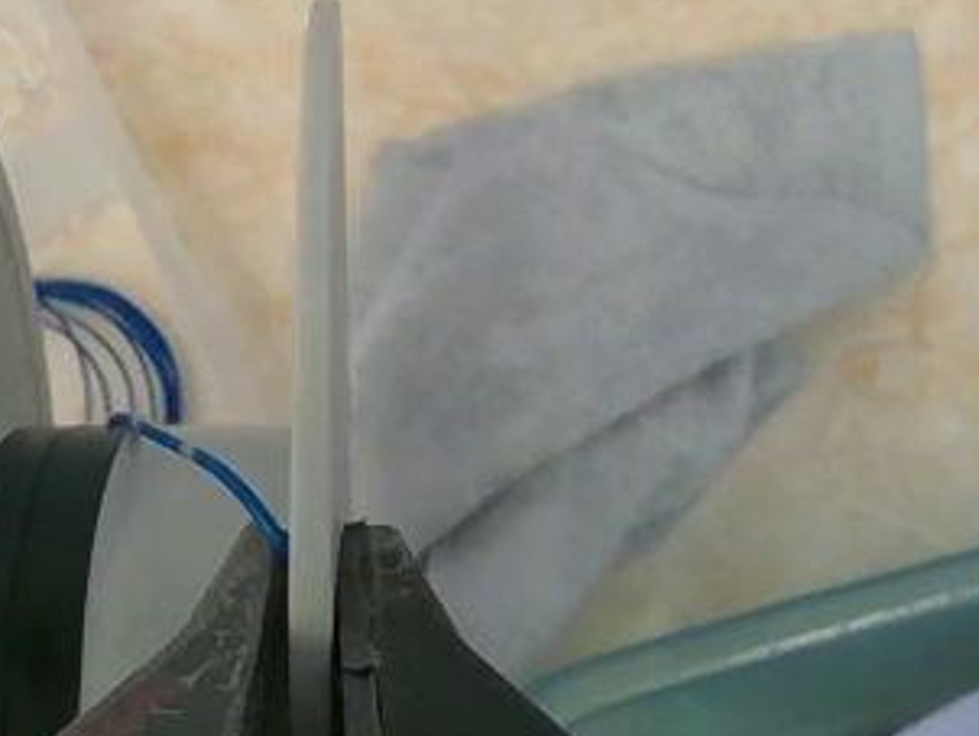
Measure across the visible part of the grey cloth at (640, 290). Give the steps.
True span ≈ 14.1 cm
Edge pixels: (472, 122), (763, 413)
Apparent span = sqrt((763 - 472)^2 + (413 - 122)^2) = 412 px
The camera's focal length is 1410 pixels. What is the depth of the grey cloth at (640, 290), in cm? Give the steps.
Distance from the camera = focal length * true span / apparent span = 1410 * 14.1 / 412 = 48.3 cm
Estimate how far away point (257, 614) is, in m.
0.11
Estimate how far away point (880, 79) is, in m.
0.48
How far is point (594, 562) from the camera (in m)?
0.42
